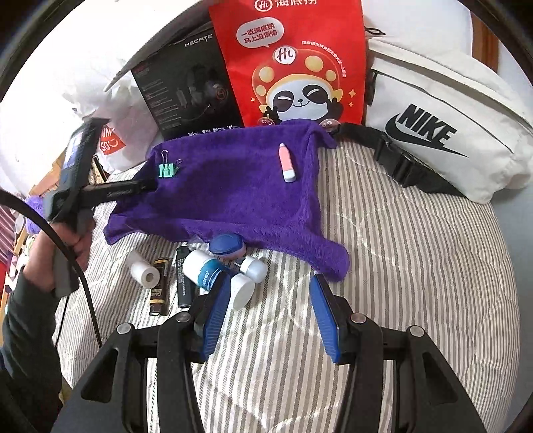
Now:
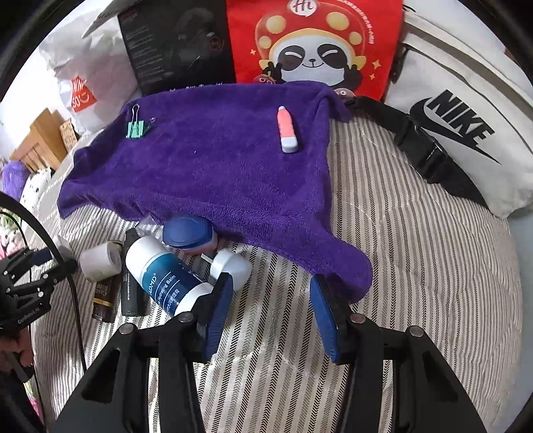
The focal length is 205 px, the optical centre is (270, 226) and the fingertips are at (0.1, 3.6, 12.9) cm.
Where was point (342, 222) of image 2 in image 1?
[330, 228]
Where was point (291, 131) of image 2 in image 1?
[290, 164]
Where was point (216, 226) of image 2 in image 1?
[244, 239]
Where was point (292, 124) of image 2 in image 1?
[290, 158]
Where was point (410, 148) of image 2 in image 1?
[386, 161]
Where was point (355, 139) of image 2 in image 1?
[341, 161]
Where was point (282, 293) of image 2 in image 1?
[291, 279]
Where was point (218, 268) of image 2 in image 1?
[244, 269]
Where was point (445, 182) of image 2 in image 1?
[420, 183]
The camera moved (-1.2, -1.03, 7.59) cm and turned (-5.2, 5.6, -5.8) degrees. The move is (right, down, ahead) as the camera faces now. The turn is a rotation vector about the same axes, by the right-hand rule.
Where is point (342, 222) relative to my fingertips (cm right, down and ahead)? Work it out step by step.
In image 1: (330, 228)
Lens distortion: small
Corrected for the turn = (330, 228) rotated by (5.2, -5.6, 5.8) degrees = (309, 214)
Shift in x = 309 - 342 = -33 px
Pixels from centre = 309 - 270 = 39 px
Depth = (focal length * move right - pixels from centre * move ahead) / shift = (205 * (-1.2) - 39 * 7.59) / (-33) = (-246 - 296.01) / (-33) = -542.01 / (-33) = 16.4 cm
Right of the camera = (x - centre x) * depth / focal length = (342 - 270) * 16.4 / 205 = 5.8 cm
Down from the camera = (y - centre y) * depth / focal length = (222 - 226) * 16.4 / 205 = -0.3 cm
From the fingertips = (right, down, depth) - fingertips = (5.8, -0.3, 16.4) - (0.1, 3.6, 12.9) = (5.7, -3.9, 3.5) cm
Is that point where the fingertips would close? no
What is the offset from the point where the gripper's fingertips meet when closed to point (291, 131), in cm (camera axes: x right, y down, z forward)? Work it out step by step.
In image 1: (290, 164)
Lens distortion: too large to triangulate
Estimated depth ≈ 20.1 cm
Right of the camera ≈ 2.2 cm
Down from the camera ≈ -10.2 cm
From the fingertips = (right, down, depth) - fingertips = (2.2, -10.2, 20.1) - (0.1, 3.6, 12.9) = (2.1, -13.8, 7.2) cm
Is that point where the fingertips would close? no
